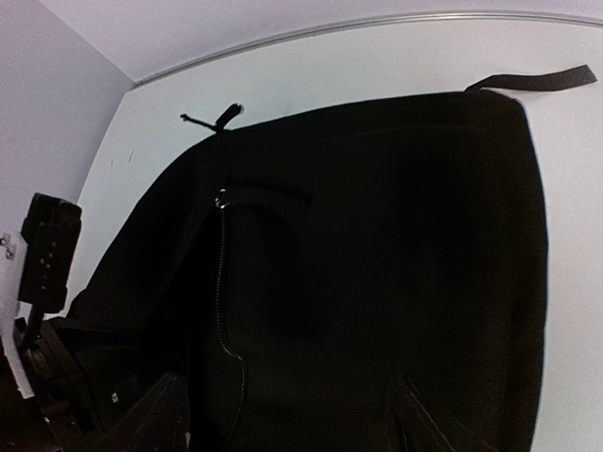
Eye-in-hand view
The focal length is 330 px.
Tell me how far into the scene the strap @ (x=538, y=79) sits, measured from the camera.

26.5 cm

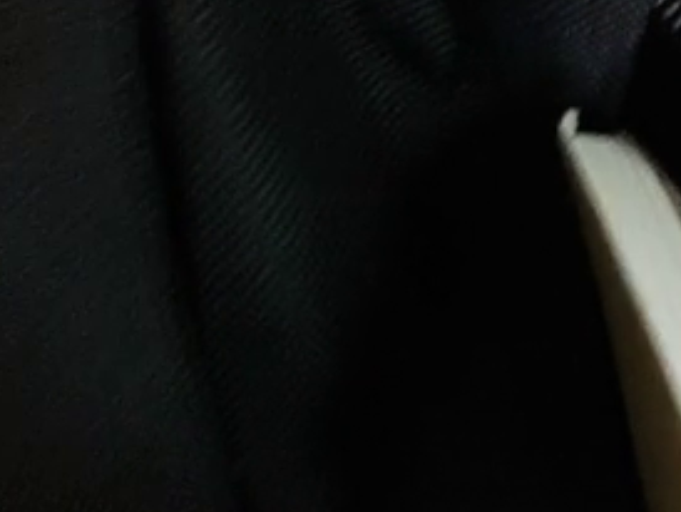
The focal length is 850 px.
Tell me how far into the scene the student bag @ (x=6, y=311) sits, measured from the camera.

8.0 cm

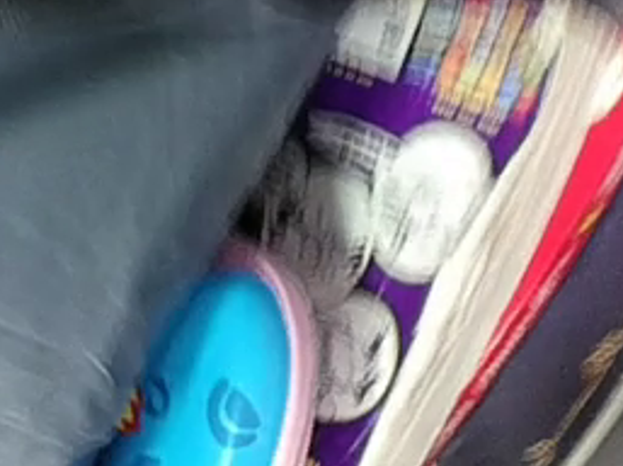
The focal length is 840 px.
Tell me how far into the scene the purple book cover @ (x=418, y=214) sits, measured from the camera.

26.3 cm

